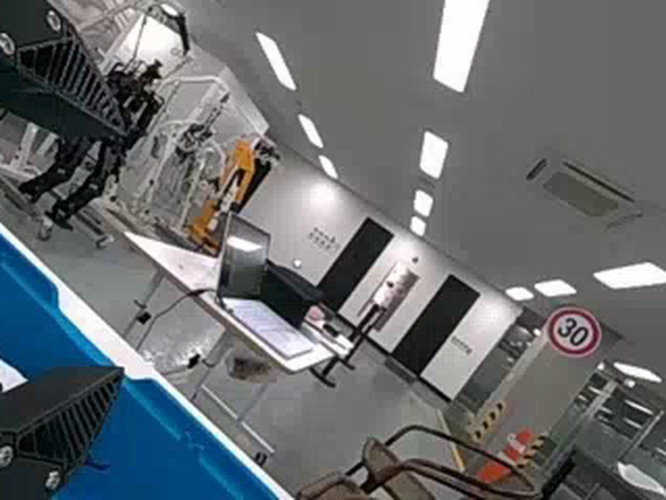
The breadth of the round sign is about 50 cm.
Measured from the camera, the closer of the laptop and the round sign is the laptop.
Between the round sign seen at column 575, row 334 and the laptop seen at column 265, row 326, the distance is 410 cm.
